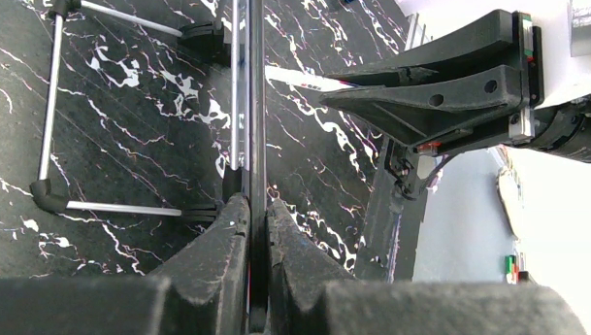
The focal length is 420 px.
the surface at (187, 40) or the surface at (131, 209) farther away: The surface at (187, 40)
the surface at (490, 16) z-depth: 25.3 cm
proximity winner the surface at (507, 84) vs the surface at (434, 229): The surface at (507, 84)
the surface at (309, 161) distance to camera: 46.5 cm
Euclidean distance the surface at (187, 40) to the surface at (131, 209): 15.7 cm
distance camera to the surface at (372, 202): 54.7 cm
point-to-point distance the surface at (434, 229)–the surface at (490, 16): 46.2 cm
